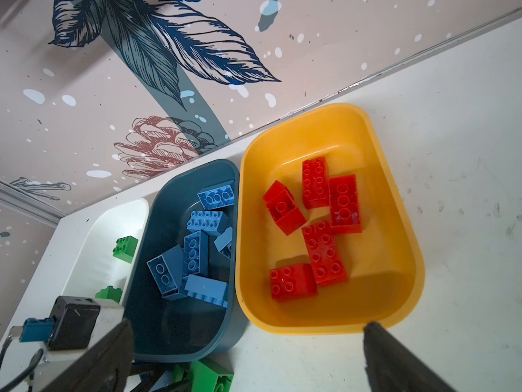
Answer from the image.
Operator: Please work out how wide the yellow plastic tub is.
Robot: 16.4 cm wide.
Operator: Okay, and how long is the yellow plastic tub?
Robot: Estimated 24.9 cm.
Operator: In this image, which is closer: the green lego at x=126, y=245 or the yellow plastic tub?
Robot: Closer: the yellow plastic tub
